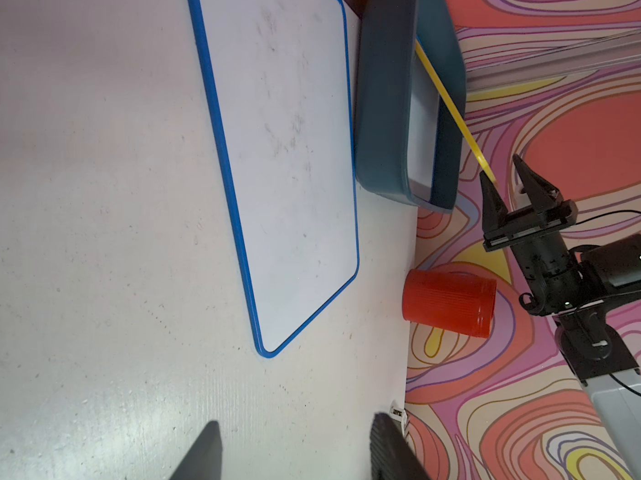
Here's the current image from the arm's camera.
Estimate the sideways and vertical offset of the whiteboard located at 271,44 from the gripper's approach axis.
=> left: 1.3cm, up: 12.7cm
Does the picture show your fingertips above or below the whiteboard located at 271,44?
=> below
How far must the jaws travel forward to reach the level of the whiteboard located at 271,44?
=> 23.9cm
